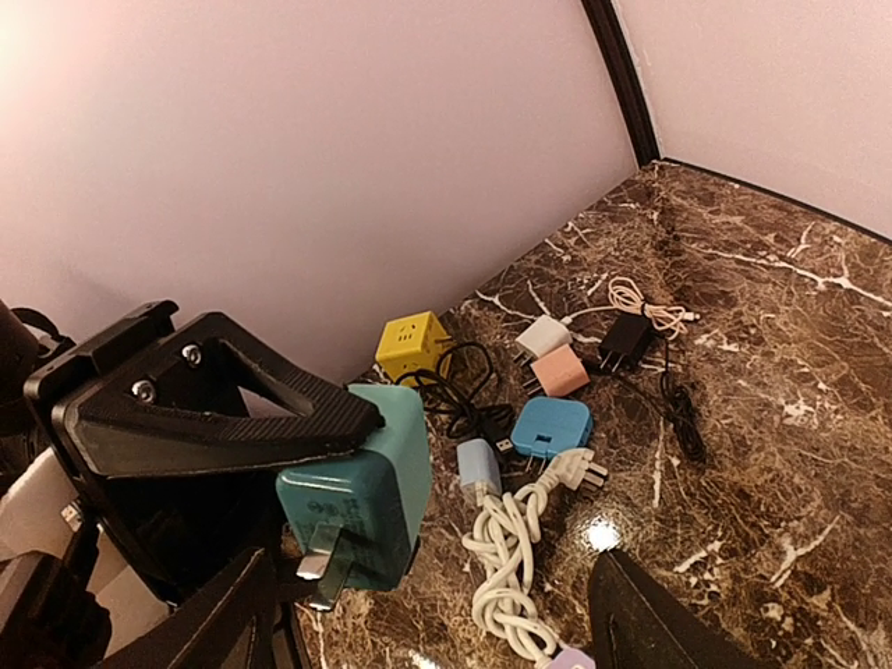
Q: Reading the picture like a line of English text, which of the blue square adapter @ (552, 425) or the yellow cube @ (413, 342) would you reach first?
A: the yellow cube
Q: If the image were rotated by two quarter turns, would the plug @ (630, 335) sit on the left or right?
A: left
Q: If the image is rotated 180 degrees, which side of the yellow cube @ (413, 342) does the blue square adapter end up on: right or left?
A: left
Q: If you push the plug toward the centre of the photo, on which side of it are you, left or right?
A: right
